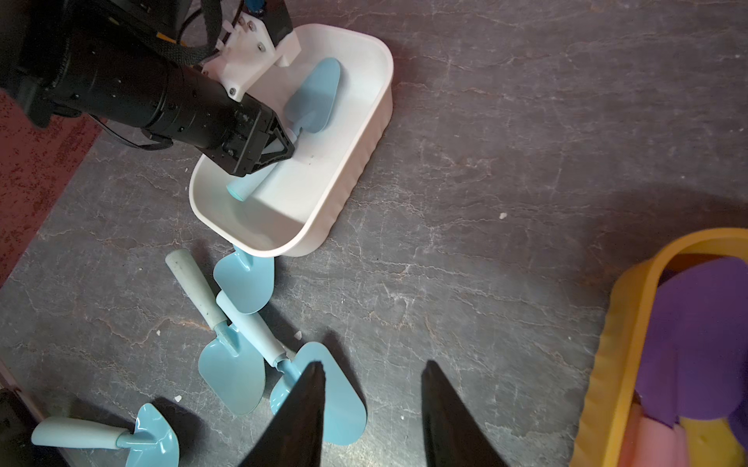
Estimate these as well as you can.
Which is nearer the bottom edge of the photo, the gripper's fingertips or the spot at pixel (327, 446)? The spot at pixel (327, 446).
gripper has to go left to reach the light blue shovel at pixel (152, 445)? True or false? True.
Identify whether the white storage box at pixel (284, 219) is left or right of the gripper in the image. Left.
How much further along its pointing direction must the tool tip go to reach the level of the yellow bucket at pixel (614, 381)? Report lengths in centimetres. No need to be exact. 5 cm.
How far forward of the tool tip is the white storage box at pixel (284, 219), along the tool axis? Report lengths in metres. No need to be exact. 0.23 m.
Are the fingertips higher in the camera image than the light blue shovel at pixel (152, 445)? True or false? True.
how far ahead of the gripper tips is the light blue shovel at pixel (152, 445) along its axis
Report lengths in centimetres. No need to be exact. 9 cm.
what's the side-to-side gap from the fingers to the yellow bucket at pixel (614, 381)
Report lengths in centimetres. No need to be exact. Right: 16 cm.
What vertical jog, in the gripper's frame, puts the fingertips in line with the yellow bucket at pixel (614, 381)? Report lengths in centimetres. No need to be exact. Down: 7 cm.
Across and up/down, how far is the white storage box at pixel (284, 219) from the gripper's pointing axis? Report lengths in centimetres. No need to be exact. Left: 11 cm, down: 5 cm.
